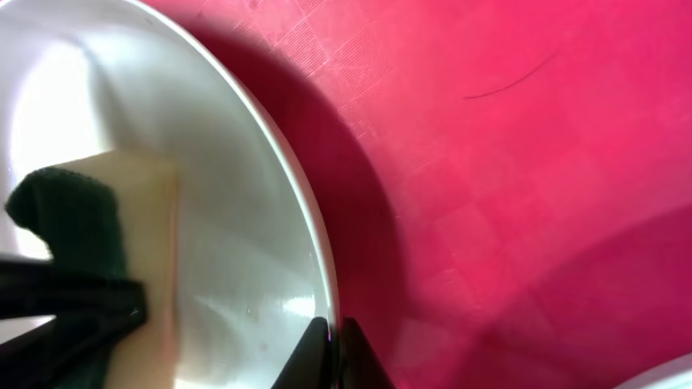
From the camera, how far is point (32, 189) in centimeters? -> 10.8
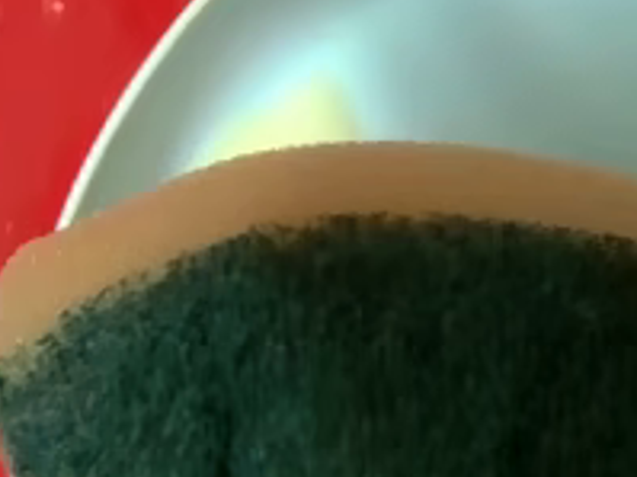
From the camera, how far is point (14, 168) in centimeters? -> 14.3
